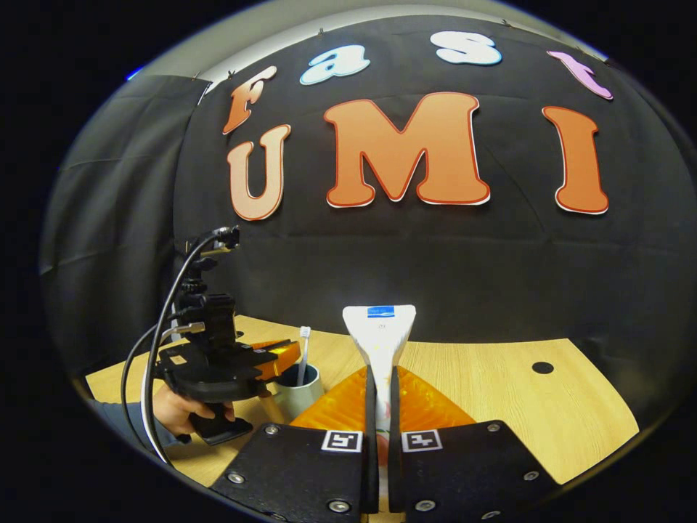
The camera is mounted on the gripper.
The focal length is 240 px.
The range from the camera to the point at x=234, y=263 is 73.8 cm.
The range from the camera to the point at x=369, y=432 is 6.9 cm.
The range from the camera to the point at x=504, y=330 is 42.0 cm.
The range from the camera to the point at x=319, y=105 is 47.6 cm.
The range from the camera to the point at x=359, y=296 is 55.6 cm.
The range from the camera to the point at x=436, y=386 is 33.4 cm.
